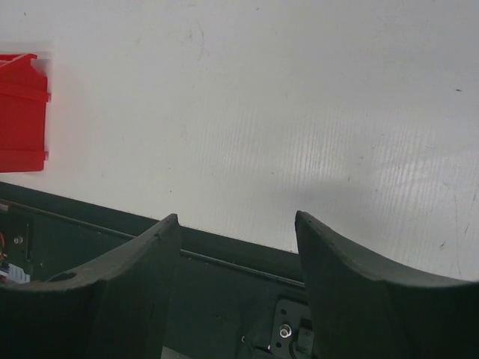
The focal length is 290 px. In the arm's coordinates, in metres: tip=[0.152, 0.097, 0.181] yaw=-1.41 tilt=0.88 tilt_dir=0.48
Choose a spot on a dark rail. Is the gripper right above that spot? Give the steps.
Dark rail: pixel (224, 259)
Going straight down, the gripper lands at: (297, 190)
Gap right in the picture ≈ -0.087 m
Gap up in the picture ≈ -0.086 m
Picture right, in the arm's axes = (cos(yaw), sin(yaw)) = (cos(-1.41), sin(-1.41)) = (0.160, -0.987)
Picture up, in the arm's axes = (-sin(yaw), cos(yaw)) = (0.987, 0.160)
Move = gap right × picture right + gap up × picture up = -0.087 × (0.160, -0.987) + (-0.086) × (0.987, 0.160) = (-0.099, 0.072) m
Goal = tip + move = (0.152, 0.097) + (-0.099, 0.072) = (0.053, 0.169) m
Length of the move = √((-0.099)² + 0.072²) = 0.122 m
Lined up (within 0.02 m)? 0.122 ≥ 0.02, so no
